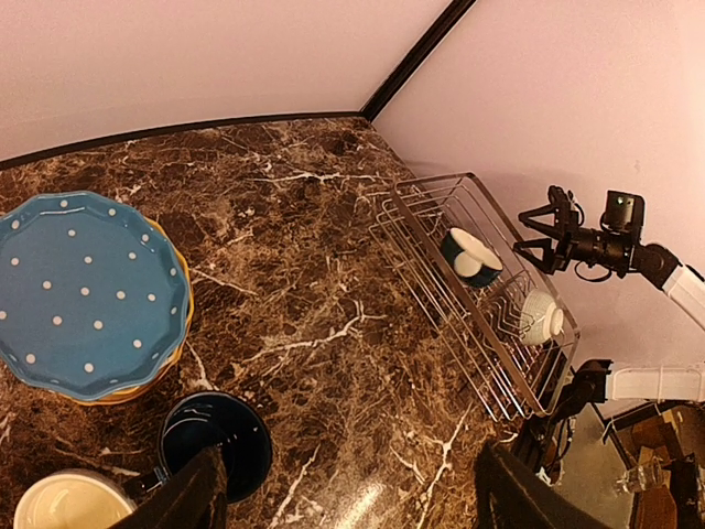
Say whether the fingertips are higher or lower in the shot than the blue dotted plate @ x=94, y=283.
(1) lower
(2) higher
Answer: 1
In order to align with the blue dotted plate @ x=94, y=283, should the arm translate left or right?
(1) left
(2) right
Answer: 1
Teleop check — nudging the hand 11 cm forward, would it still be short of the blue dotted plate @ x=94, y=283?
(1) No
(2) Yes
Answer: 2
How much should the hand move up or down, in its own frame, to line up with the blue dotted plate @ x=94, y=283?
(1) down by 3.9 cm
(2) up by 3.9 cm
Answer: 1
